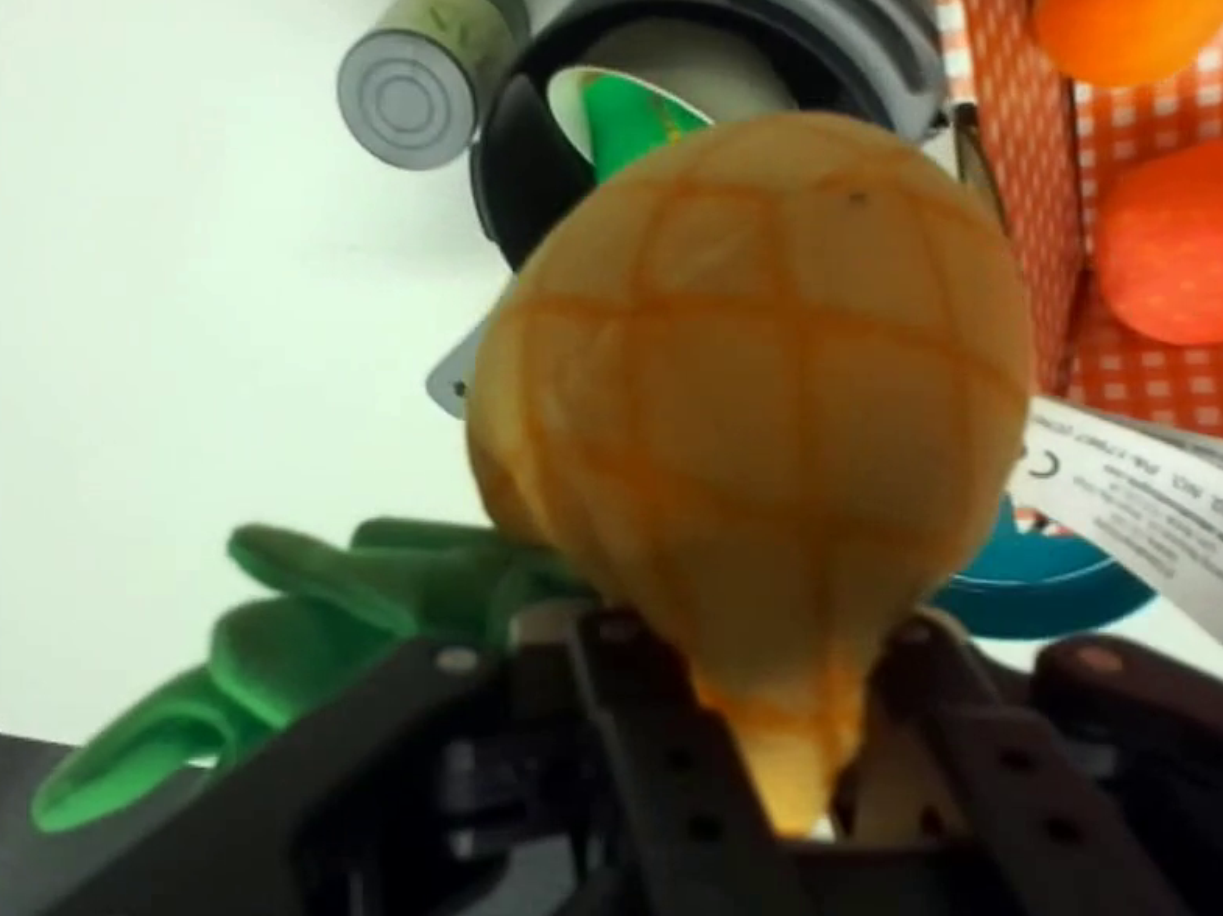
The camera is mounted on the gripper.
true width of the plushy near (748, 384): 62 mm
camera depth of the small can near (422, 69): 322 mm
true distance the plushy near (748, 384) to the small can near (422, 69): 224 mm
